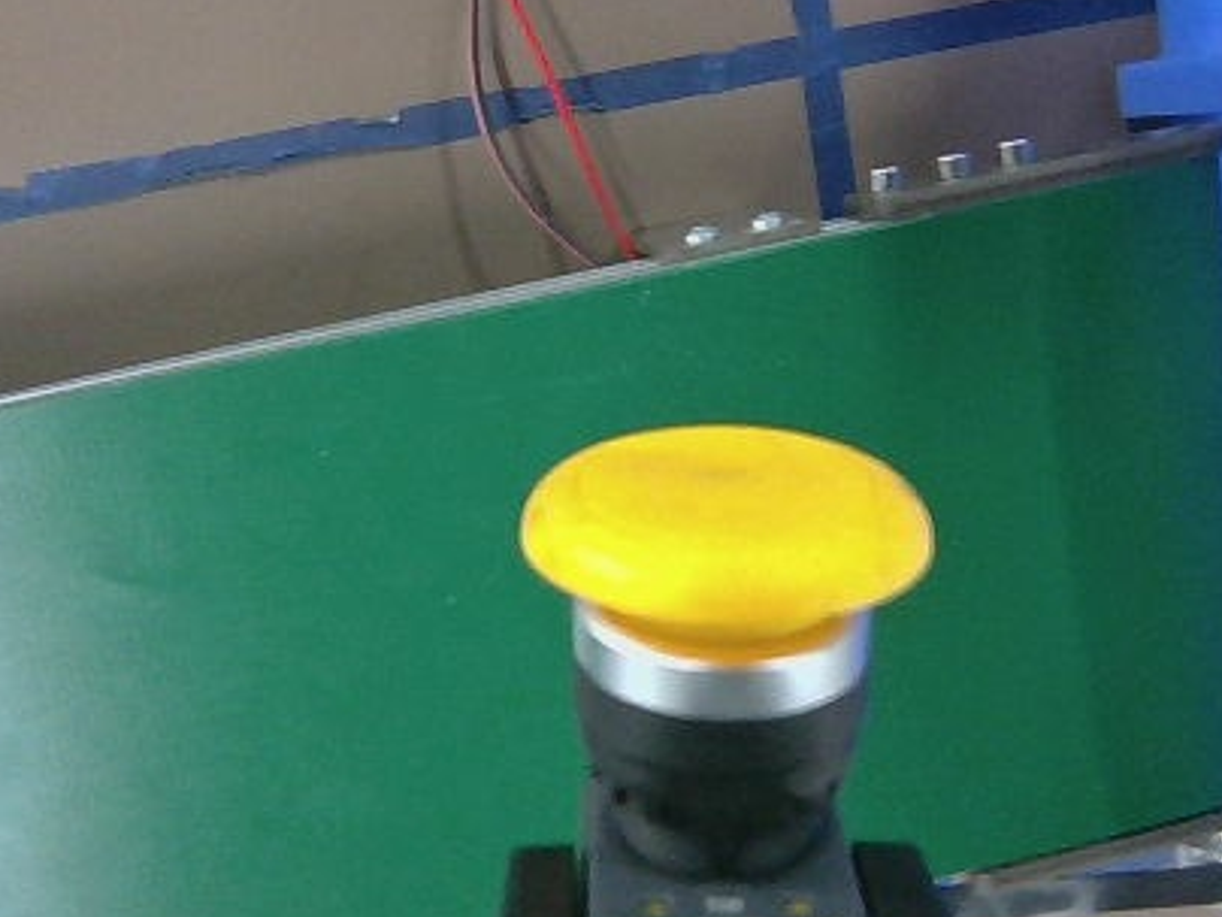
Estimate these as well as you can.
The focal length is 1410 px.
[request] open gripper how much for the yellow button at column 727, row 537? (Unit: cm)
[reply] 4.1 cm.
